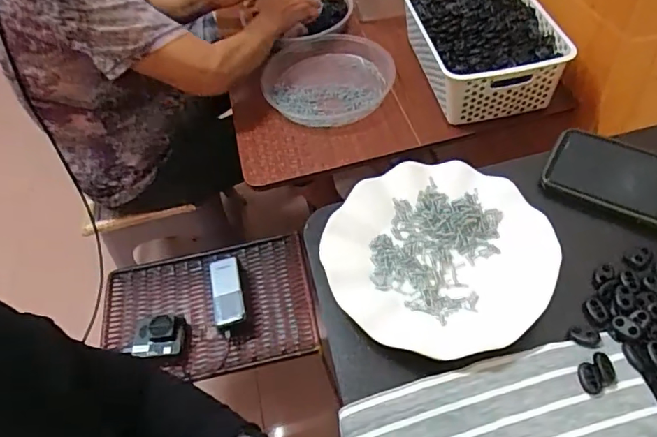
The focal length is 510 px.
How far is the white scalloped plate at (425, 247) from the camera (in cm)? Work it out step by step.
Opposite edges: (318, 256), (562, 256)
Physical span ≈ 20.5 cm
Span in the image = 562 - 318 = 244 px
Distance = focal length · physical span / span in the image = 510 · 20.5 / 244 = 42.8 cm
